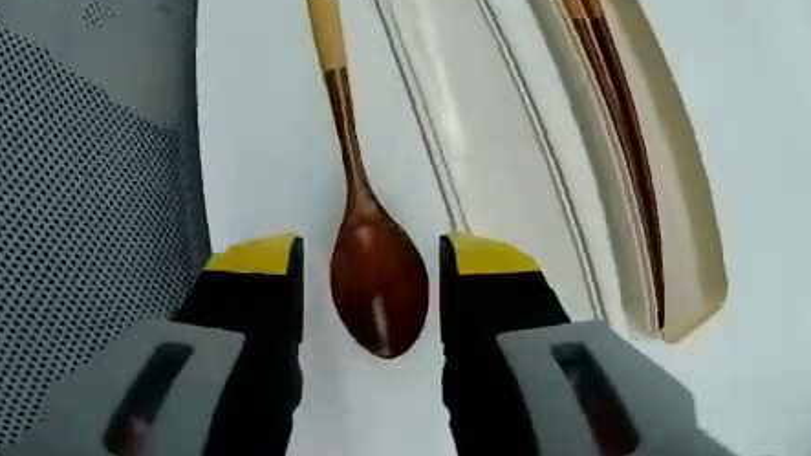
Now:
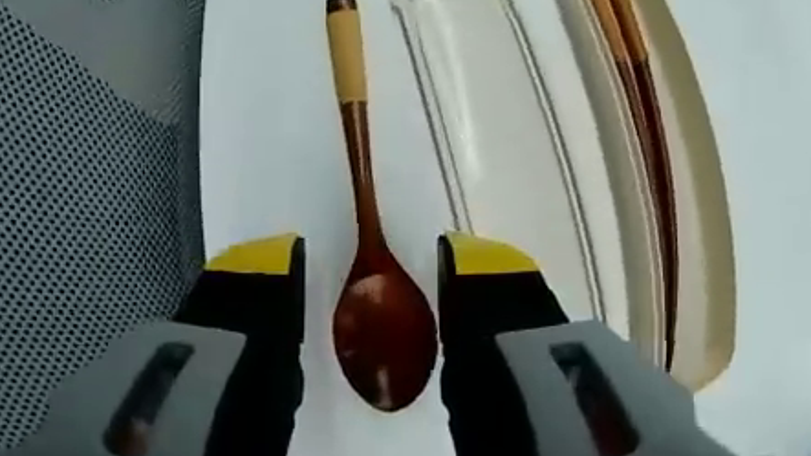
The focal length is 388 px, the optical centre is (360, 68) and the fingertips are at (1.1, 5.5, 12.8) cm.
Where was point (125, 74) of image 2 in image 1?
[121, 81]
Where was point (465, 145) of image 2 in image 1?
[443, 110]
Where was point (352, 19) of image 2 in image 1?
[331, 0]
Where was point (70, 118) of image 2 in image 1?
[68, 123]
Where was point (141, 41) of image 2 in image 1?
[134, 45]
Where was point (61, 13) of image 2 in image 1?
[54, 22]
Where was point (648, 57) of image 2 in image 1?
[605, 15]
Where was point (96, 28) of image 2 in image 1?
[89, 37]
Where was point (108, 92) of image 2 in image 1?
[104, 98]
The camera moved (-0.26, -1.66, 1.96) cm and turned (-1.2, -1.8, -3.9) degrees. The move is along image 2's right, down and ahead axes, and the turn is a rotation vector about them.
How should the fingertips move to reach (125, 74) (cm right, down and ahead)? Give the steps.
In image 1: (121, 81)
Lens distortion: too large to triangulate
Depth by eye ≈ 16.8 cm
Right of the camera ≈ -11.7 cm
Down from the camera ≈ 0.3 cm
From the fingertips = (right, down, depth) − fingertips = (-11.7, 0.3, 16.8) − (1.1, 5.5, 12.8) = (-12.8, -5.2, 4.0) cm
Between the fingers? no
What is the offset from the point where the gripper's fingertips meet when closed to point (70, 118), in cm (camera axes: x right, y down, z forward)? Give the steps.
In image 1: (68, 123)
Lens distortion: too large to triangulate
Depth by eye ≈ 13.5 cm
Right of the camera ≈ -12.8 cm
Down from the camera ≈ 2.2 cm
From the fingertips = (right, down, depth) − fingertips = (-12.8, 2.2, 13.5) − (1.1, 5.5, 12.8) = (-13.9, -3.3, 0.7) cm
Between the fingers? no
